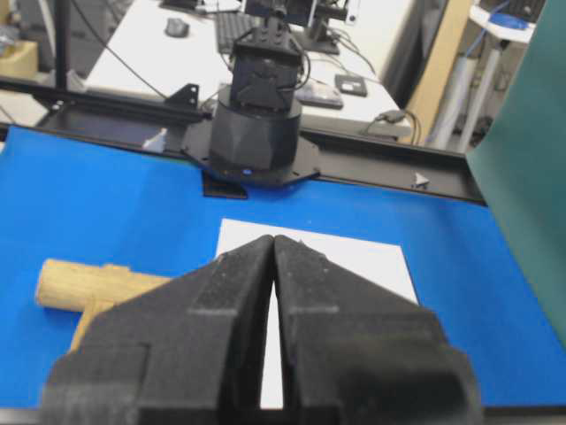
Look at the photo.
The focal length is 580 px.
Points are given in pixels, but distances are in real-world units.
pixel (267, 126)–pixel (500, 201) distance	32.4cm
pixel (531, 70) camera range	71.7cm
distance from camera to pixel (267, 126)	71.7cm
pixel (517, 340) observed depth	58.3cm
